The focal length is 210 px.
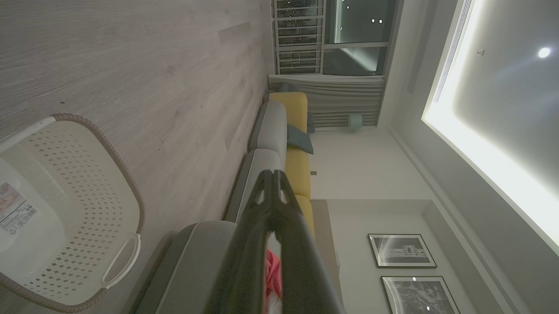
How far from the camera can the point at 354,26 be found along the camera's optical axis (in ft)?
12.879

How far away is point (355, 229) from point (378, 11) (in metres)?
3.789

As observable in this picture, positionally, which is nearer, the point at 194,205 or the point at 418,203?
the point at 194,205

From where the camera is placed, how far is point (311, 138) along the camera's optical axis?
395.9 cm

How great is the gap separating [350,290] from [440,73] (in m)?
3.310

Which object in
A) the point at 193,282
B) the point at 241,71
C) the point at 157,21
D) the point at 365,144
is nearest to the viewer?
the point at 193,282

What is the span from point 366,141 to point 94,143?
401.0cm

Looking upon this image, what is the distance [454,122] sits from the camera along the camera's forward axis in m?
2.988

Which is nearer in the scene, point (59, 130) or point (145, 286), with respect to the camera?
point (59, 130)

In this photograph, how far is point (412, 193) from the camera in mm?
2815

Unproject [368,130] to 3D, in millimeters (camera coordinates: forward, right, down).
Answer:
(4245, 1825, -381)

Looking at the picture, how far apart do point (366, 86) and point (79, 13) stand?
4.077m

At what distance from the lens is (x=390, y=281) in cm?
219.2

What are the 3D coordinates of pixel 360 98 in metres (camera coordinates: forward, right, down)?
(3.989, 1.567, -0.960)

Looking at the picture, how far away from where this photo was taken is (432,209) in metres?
2.732

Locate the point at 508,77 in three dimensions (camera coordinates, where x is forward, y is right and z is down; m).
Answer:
(2.423, 2.814, -0.873)

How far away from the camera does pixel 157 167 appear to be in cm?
76.9

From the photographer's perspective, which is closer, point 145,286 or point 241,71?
point 145,286

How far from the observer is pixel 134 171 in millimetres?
654

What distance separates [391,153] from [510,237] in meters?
1.846

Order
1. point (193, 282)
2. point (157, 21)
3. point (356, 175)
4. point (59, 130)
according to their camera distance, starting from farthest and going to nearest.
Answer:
point (356, 175), point (157, 21), point (193, 282), point (59, 130)

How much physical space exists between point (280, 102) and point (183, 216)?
238.6 cm

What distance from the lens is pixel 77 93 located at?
47.5 cm
